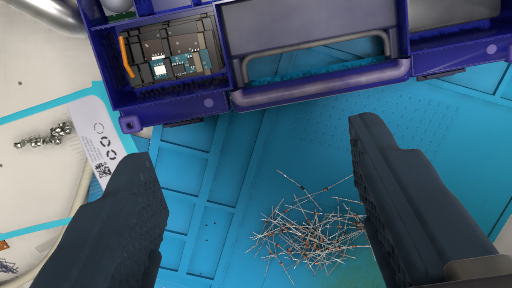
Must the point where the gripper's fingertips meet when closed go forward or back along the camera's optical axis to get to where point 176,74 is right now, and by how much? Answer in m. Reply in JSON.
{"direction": "forward", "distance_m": 0.105}

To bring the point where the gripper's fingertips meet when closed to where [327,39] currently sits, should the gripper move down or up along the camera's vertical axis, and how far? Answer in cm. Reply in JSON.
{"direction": "up", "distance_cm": 7.1}

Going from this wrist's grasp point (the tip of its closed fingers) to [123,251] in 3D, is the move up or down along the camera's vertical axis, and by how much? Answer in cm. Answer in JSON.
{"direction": "down", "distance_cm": 2.1}

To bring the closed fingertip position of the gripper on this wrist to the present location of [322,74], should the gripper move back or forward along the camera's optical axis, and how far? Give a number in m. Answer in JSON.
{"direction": "forward", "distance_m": 0.102}

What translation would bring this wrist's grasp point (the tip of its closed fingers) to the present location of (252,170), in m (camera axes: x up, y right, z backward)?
(-0.012, -0.002, -0.176)

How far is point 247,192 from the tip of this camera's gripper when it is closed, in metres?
0.19

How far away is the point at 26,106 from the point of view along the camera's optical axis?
31.5 cm

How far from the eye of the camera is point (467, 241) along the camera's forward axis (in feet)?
0.27

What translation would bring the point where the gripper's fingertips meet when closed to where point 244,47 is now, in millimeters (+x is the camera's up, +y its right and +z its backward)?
(66, -6, -100)

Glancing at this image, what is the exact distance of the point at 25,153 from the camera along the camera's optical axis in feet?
1.08

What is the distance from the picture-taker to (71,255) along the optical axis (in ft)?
0.34

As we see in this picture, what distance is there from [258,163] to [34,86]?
0.18m

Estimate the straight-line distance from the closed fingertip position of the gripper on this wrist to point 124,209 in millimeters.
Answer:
51

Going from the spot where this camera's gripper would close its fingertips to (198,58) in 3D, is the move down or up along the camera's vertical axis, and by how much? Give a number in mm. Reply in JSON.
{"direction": "up", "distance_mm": 59}

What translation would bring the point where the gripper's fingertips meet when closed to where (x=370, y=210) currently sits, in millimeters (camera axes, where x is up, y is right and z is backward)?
(-12, 37, 22)

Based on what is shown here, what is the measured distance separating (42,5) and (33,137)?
0.354ft

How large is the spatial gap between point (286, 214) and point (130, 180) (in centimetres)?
23.2

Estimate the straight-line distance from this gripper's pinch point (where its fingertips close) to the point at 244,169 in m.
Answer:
0.18

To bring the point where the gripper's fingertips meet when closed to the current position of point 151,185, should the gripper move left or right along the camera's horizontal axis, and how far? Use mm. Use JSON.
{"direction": "left", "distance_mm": 35}

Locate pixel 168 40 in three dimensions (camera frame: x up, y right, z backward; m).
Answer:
(0.063, -0.053, -0.255)
